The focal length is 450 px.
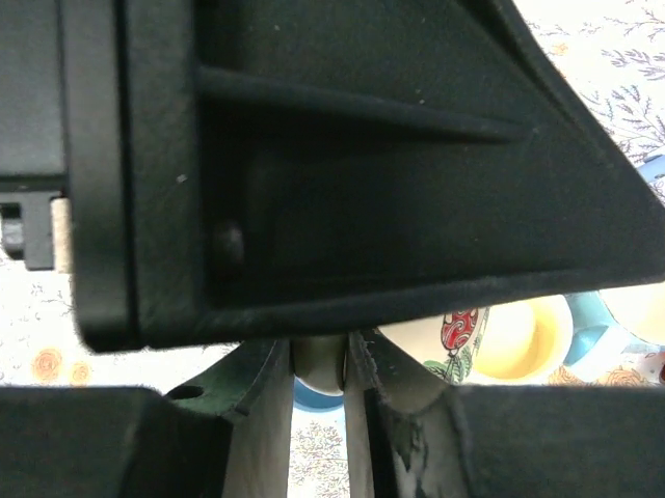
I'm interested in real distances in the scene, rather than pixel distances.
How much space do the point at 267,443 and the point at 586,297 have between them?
311mm

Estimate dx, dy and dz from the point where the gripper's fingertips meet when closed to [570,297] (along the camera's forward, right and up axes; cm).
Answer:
(19.0, 18.3, -1.6)

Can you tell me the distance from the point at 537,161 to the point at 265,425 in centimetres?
5.9

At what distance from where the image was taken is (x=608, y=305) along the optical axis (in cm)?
29.3

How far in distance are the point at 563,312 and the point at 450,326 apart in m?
0.193

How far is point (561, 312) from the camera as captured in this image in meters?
0.324

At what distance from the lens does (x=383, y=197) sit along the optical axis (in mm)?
61

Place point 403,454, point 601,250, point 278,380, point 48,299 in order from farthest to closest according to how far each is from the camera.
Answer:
point 48,299 > point 278,380 > point 601,250 > point 403,454

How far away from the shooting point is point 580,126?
70 mm

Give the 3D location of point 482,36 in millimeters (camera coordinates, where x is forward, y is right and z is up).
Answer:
(64, 21, 30)

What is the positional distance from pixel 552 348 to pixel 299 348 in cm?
26.3

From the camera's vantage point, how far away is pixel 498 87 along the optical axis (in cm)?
6.5

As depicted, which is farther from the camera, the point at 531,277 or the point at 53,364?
the point at 53,364

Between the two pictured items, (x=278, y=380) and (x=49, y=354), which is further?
(x=49, y=354)

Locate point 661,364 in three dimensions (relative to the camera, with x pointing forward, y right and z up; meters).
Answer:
(0.377, 0.275, -0.097)

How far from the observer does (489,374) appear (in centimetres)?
33.5

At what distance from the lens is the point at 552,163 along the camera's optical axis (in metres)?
0.068

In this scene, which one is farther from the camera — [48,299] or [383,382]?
[48,299]

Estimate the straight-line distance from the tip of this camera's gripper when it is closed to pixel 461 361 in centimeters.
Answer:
6.6

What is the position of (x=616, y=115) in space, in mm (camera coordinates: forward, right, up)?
(451, 282, 133)

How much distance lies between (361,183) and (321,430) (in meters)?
0.378

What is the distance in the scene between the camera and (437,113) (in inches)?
2.41

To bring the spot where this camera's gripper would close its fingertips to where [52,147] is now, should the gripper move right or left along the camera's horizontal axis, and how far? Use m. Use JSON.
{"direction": "left", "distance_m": 0.031}

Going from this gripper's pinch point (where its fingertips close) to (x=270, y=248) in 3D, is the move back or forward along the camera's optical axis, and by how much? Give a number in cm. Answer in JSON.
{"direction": "back", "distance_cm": 9.2}

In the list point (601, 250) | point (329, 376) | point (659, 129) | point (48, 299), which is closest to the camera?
point (601, 250)

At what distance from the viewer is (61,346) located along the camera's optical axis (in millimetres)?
457

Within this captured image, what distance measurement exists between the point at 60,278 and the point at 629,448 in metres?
0.552
